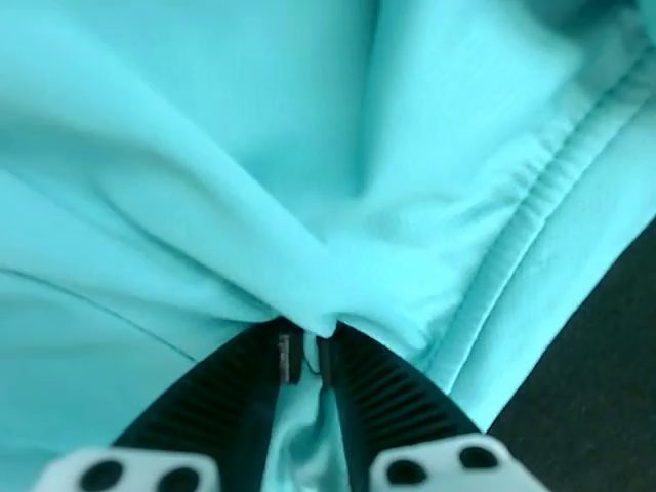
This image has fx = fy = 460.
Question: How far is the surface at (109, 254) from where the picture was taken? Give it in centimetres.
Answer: approx. 10.8cm

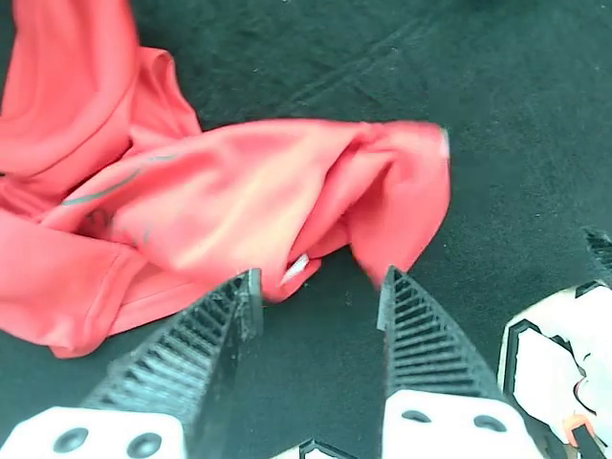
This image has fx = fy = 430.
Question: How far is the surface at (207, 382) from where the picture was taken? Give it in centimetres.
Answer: approx. 8.6cm

